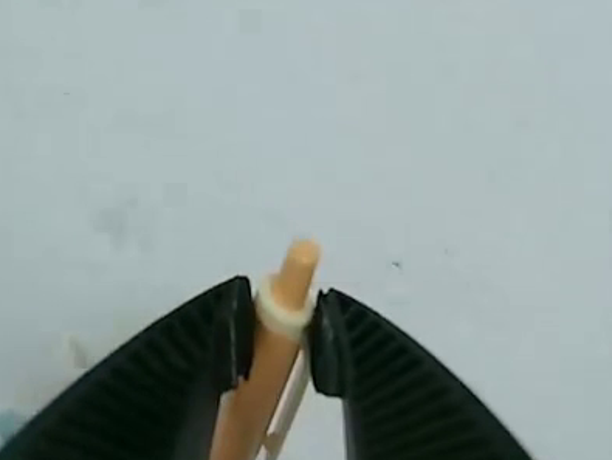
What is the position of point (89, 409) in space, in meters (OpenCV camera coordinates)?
(-0.029, 0.024, 0.096)

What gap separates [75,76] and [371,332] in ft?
0.533

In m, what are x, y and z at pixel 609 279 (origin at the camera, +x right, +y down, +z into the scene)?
(0.094, 0.015, 0.220)

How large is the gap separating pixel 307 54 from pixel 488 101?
60 mm

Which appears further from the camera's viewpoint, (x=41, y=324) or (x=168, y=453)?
(x=41, y=324)

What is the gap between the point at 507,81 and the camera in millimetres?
218

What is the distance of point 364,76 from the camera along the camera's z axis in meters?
0.224

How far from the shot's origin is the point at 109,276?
0.786 ft

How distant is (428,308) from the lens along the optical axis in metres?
0.228

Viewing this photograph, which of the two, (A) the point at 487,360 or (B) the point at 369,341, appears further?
(A) the point at 487,360

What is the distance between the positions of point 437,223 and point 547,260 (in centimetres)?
3.6

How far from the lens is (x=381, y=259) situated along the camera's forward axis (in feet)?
0.748

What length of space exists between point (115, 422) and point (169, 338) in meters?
0.021

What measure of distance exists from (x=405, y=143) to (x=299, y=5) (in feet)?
0.186

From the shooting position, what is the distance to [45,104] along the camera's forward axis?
9.34 inches

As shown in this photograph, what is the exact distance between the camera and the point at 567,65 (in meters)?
0.216

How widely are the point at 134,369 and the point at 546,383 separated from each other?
0.160 meters

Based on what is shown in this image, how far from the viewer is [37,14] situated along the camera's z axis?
0.235 metres

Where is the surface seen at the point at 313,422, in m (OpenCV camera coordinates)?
(0.003, 0.064, 0.237)

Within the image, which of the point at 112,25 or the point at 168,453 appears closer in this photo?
the point at 168,453

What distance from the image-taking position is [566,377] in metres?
0.225
